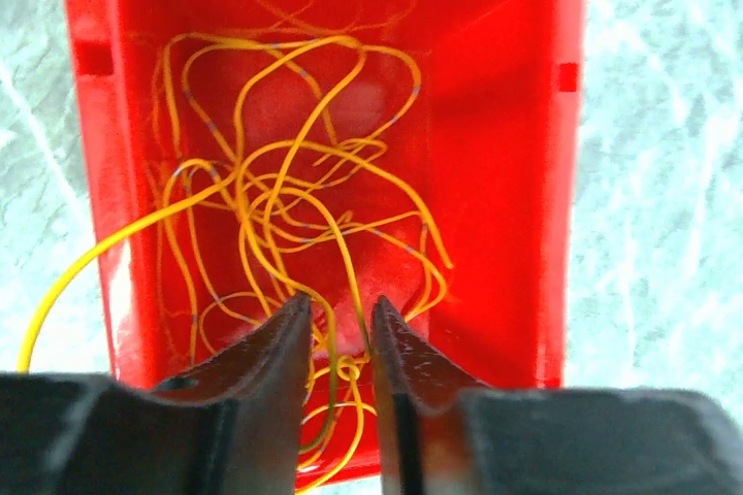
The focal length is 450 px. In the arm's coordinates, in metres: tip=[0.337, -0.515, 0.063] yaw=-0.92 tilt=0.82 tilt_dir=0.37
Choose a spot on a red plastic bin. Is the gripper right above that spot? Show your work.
Red plastic bin: at (481, 141)
Going straight down, the gripper lands at: (320, 282)
Gap right in the image ≈ 0.045 m
Gap up in the image ≈ 0.055 m
Image right, in the arm's axes = (cos(yaw), sin(yaw)) = (cos(-0.92), sin(-0.92)) = (0.606, -0.796)
Image up, in the arm's axes = (-sin(yaw), cos(yaw)) = (0.796, 0.606)
Move = gap right × image right + gap up × image up = 0.045 × (0.606, -0.796) + 0.055 × (0.796, 0.606) = (0.071, -0.002) m
Target = tip + move = (0.337, -0.515) + (0.071, -0.002) = (0.408, -0.517) m
Distance to move = √(0.071² + (-0.002)²) = 0.071 m
Lined up (within 0.02 m)? 0.071 ≥ 0.02, so no
